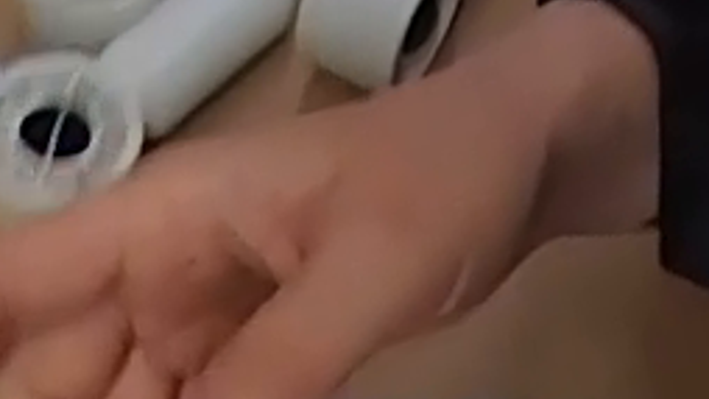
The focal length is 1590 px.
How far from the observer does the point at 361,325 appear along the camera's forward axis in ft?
0.89

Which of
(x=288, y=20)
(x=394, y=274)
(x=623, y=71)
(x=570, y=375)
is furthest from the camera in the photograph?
(x=288, y=20)

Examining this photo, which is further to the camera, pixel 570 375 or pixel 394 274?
pixel 570 375

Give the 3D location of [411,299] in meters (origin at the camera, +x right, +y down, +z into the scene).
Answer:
(0.010, 0.017, 0.274)

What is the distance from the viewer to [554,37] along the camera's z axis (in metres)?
0.34

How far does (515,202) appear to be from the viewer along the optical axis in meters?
0.29

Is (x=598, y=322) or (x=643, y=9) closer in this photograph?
(x=643, y=9)

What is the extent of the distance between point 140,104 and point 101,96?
0.01 meters

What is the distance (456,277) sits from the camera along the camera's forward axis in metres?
0.28

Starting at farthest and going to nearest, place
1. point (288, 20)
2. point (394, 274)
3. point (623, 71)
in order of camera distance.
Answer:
point (288, 20)
point (623, 71)
point (394, 274)

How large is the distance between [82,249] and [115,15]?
199 millimetres

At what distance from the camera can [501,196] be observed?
0.947ft

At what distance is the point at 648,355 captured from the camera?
17.16 inches

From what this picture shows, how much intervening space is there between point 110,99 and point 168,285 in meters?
0.17

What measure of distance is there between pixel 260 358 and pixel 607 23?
0.394 ft

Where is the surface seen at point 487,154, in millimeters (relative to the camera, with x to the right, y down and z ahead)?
(25, -8, 295)

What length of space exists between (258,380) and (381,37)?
0.21m

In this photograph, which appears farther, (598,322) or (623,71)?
(598,322)

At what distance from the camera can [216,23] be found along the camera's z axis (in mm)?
465

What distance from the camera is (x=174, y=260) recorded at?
11.13 inches

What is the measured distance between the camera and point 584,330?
0.43m

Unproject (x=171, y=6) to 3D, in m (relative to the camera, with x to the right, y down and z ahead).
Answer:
(-0.053, -0.056, 0.464)

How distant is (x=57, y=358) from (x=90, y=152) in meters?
0.16
